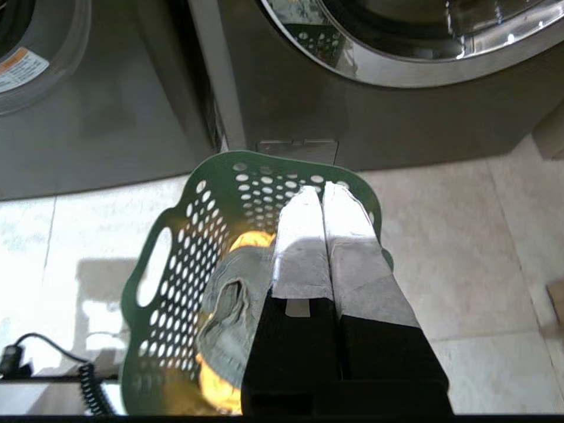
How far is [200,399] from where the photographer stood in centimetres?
65.0

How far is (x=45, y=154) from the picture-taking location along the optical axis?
74.1 centimetres

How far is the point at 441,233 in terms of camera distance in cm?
83.8

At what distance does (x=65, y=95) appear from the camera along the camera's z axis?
0.613m

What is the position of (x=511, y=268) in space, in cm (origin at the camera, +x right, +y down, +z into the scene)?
(50.0, 12.5, 81.4)

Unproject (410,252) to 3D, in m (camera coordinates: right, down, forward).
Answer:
(0.280, 0.089, 0.825)

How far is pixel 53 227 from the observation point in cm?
86.5

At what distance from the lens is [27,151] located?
2.377ft

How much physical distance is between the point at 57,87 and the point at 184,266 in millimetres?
342

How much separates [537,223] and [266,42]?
0.733 metres

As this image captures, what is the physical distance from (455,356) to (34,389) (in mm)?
708

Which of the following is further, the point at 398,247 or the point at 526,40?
the point at 398,247

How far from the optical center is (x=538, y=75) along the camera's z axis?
24.36 inches

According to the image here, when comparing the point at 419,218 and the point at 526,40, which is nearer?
the point at 526,40

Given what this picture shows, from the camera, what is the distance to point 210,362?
2.159ft

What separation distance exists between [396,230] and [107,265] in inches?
25.07

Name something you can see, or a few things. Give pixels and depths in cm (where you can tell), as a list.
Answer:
- basket [177,247]
- clothes [232,305]: 65.2 cm

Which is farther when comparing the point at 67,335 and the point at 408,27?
the point at 67,335
